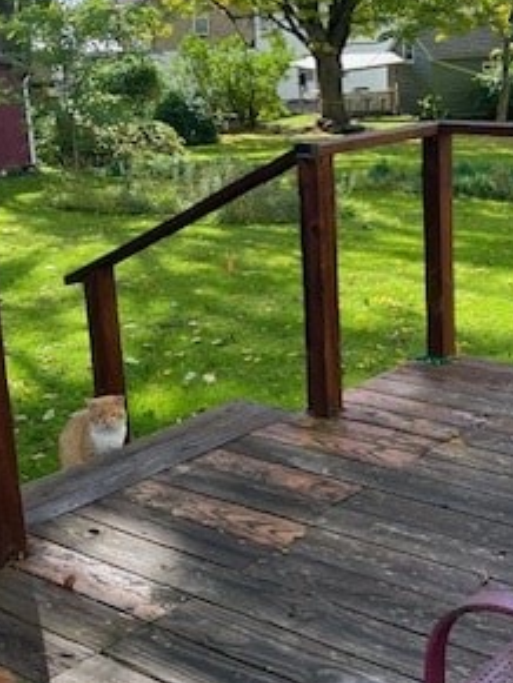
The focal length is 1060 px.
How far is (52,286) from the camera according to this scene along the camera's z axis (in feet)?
27.7

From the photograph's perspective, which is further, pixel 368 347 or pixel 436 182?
pixel 368 347

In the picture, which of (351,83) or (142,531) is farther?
(351,83)

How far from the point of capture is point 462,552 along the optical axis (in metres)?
2.67

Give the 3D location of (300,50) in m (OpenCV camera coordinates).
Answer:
(1.33, -8.72, 31.75)

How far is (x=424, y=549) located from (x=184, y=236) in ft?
26.3

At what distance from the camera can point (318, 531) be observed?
2860 mm

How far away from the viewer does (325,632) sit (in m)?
2.35

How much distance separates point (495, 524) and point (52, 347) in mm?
4303

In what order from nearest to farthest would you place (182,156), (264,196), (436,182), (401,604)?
(401,604) → (436,182) → (264,196) → (182,156)

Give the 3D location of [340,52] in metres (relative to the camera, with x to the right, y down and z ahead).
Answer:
(1.68, -5.77, 21.09)

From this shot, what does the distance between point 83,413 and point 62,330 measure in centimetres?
339

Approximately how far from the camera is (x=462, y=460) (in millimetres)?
3262

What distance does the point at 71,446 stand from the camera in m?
3.73

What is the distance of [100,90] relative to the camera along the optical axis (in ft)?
42.3

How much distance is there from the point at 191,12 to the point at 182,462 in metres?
15.7

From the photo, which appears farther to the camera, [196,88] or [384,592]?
[196,88]

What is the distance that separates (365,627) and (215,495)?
2.90ft

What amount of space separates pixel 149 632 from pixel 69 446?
1.41 m

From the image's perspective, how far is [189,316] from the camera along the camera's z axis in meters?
7.20

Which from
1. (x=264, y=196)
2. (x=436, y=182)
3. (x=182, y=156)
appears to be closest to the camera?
(x=436, y=182)

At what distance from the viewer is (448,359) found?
4295mm

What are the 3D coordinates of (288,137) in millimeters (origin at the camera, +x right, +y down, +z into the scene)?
(674, -4205, 21881)
